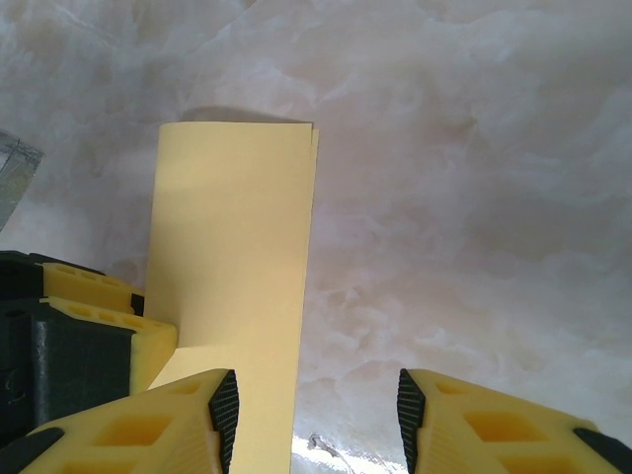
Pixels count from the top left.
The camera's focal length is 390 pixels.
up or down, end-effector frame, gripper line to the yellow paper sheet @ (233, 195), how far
4 mm up
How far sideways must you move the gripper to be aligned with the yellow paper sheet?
45 mm left
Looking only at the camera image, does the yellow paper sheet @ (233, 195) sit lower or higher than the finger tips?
higher
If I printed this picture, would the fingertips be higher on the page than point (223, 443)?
yes
